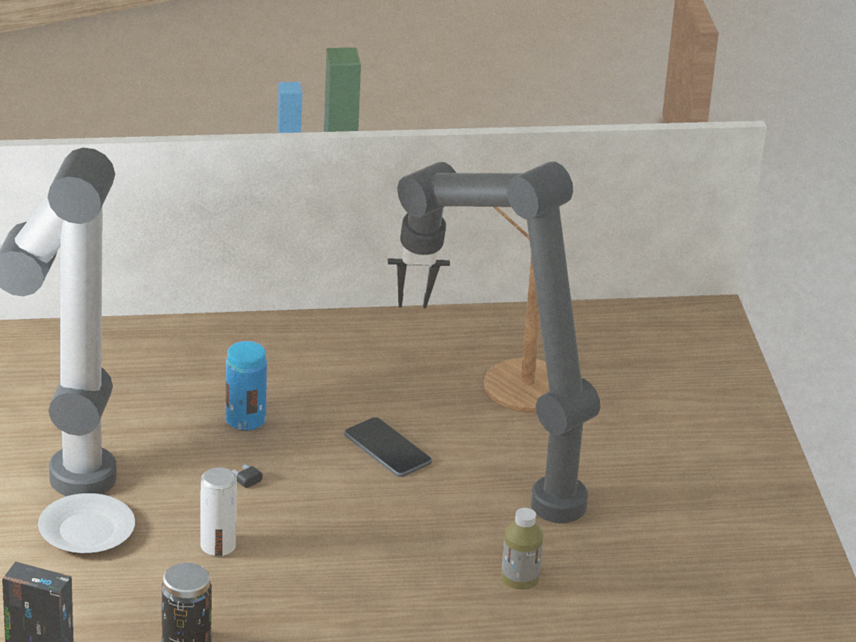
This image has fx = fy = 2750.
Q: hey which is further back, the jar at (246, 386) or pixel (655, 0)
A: pixel (655, 0)
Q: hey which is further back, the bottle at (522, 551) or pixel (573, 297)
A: pixel (573, 297)
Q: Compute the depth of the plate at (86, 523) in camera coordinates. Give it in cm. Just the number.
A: 419
